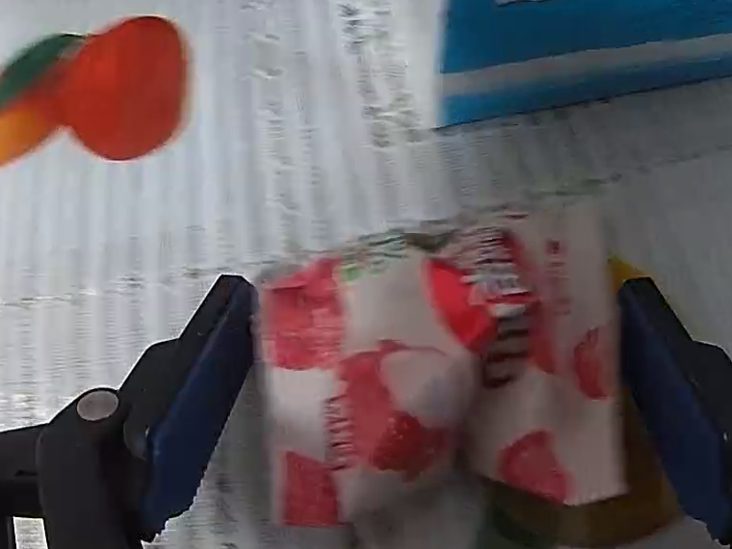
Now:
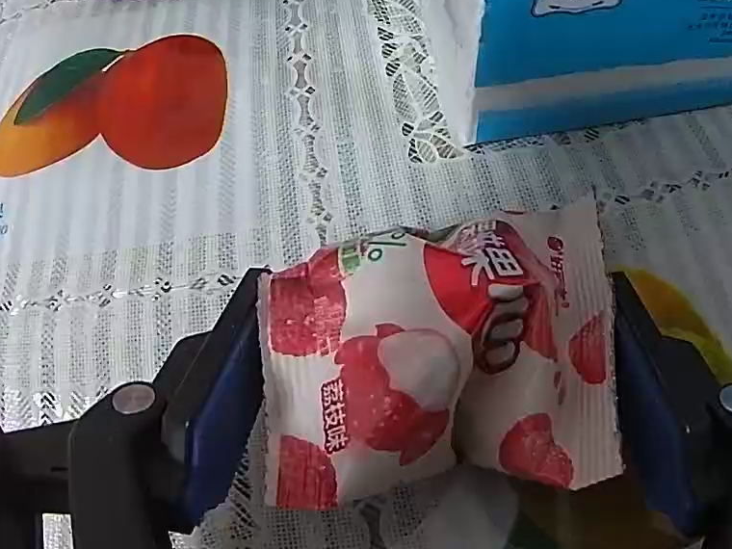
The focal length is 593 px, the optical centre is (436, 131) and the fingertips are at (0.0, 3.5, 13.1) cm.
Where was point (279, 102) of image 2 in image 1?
[243, 86]
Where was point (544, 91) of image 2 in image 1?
[511, 75]
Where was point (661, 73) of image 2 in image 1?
[630, 55]
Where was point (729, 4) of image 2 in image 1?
out of view
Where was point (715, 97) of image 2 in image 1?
[685, 75]
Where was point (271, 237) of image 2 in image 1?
[239, 228]
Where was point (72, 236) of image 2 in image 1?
[43, 233]
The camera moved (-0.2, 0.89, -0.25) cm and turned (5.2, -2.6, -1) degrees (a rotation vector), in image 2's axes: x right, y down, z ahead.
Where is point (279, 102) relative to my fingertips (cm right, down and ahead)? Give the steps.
Match in image 1: (243, 86)
Lens distortion: small
With the camera's turn undone = (243, 86) rotated by (-5.2, 2.6, 1) degrees = (273, 137)
Disparity in y = 137 - 102 = 35 px
Pixels from centre = 137 - 131 = 6 px
Depth = (focal length · move down - pixels from centre · move ahead) / disparity = (593 · 0.89 - 6 · (-0.25)) / 35 = (527.77 - (-1.5)) / 35 = 529.27 / 35 = 15.1 cm
Right of the camera = (x - centre x) · depth / focal length = (279 - 436) · 15.1 / 593 = -4.0 cm
Down from the camera = (y - centre y) · depth / focal length = (102 - 131) · 15.1 / 593 = -0.7 cm
From the fingertips = (right, down, depth) - fingertips = (-4.0, -0.7, 15.1) - (0.0, 3.5, 13.1) = (-4.0, -4.2, 2.0) cm
If I closed now, would that point be between the fingertips? no
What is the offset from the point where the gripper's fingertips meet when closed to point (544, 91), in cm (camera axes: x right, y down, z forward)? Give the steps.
Match in image 1: (511, 75)
Lens distortion: small
With the camera's turn undone = (511, 75) rotated by (-5.2, 2.6, 1) degrees = (539, 130)
Disparity in y = 130 - 91 = 39 px
Pixels from centre = 130 - 131 = -1 px
Depth = (focal length · move down - pixels from centre · move ahead) / disparity = (593 · 0.89 - (-1) · (-0.25)) / 39 = (527.77 - 0.25) / 39 = 527.52 / 39 = 13.5 cm
Right of the camera = (x - centre x) · depth / focal length = (544 - 436) · 13.5 / 593 = 2.5 cm
Down from the camera = (y - centre y) · depth / focal length = (91 - 131) · 13.5 / 593 = -0.9 cm
From the fingertips = (right, down, depth) - fingertips = (2.5, -0.9, 13.5) - (0.0, 3.5, 13.1) = (2.5, -4.4, 0.4) cm
If I closed now, would that point be between the fingertips? no
